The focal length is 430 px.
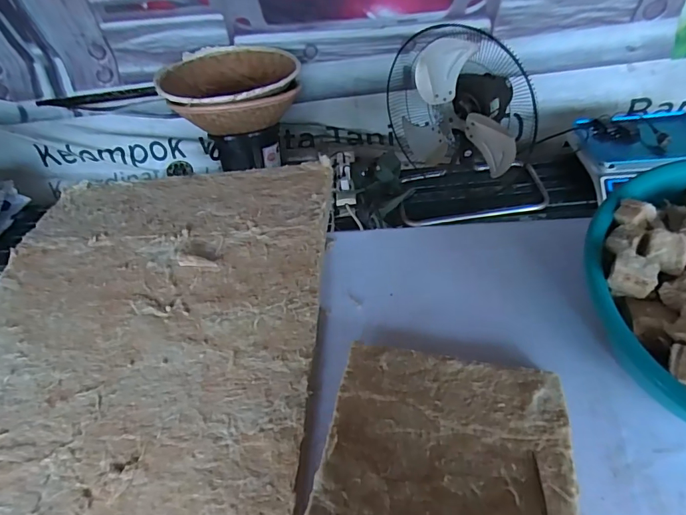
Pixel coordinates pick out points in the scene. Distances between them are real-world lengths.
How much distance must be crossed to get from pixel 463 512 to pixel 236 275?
421 millimetres

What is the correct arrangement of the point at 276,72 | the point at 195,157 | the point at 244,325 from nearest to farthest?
the point at 244,325 < the point at 276,72 < the point at 195,157

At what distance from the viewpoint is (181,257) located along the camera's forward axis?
682 mm

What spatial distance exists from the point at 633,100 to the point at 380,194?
0.926 m

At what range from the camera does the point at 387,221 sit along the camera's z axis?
1.269 m

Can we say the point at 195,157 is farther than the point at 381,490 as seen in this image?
Yes

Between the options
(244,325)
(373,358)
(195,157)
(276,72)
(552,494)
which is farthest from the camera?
(195,157)

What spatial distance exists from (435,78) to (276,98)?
451 mm

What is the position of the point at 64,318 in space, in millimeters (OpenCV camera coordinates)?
(-419, 92, 652)

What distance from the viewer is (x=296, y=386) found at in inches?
20.84

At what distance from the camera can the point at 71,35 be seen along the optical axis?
150.4 cm

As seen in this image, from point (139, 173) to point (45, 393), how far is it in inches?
53.48

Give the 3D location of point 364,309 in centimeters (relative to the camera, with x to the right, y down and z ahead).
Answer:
(3.1, 7.3, 61.5)

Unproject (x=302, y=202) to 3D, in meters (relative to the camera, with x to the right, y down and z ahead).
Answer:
(-0.069, -0.092, 0.726)

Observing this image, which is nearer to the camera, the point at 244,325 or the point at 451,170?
the point at 244,325

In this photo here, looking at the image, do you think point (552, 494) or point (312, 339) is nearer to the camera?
point (552, 494)

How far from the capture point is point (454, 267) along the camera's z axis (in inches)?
25.06

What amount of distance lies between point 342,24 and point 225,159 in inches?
22.48

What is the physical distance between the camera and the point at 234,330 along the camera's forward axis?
589mm

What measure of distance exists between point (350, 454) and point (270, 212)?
16.19 inches

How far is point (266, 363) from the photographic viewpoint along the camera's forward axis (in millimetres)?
555

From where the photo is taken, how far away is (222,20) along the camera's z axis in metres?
1.445

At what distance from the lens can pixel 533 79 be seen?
4.758ft
